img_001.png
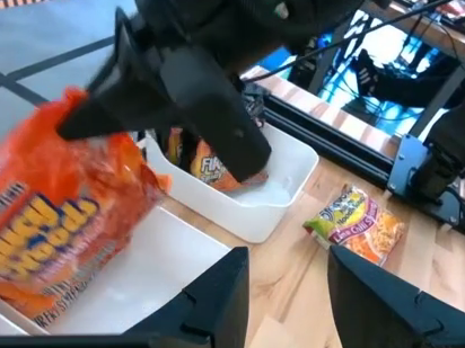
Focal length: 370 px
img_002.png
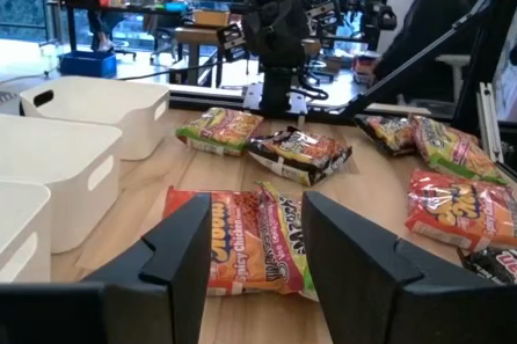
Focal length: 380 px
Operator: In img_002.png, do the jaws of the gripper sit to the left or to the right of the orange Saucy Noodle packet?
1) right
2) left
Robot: 2)
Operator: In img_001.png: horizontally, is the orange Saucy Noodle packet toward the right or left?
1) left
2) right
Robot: 1)
